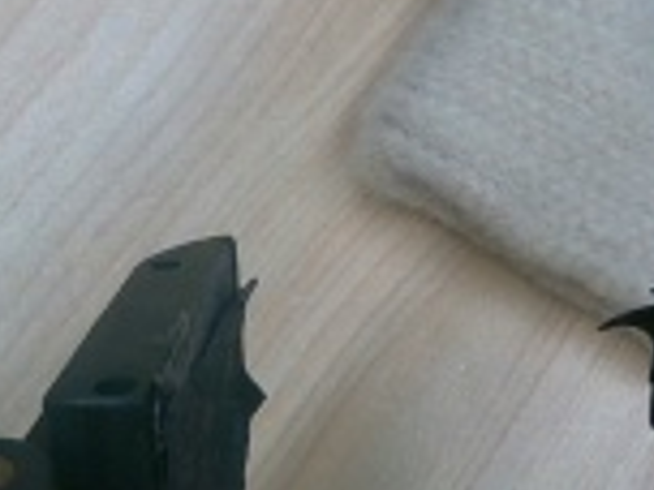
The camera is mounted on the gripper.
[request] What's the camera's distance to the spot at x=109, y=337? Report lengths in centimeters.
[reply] 9 cm.
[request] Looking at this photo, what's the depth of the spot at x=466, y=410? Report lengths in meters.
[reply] 0.16 m.
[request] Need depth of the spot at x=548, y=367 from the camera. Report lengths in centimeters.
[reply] 16 cm.
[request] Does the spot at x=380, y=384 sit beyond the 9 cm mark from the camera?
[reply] Yes.
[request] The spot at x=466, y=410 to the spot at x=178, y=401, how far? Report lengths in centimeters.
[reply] 8 cm.
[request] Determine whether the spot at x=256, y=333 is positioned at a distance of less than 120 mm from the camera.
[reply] No.
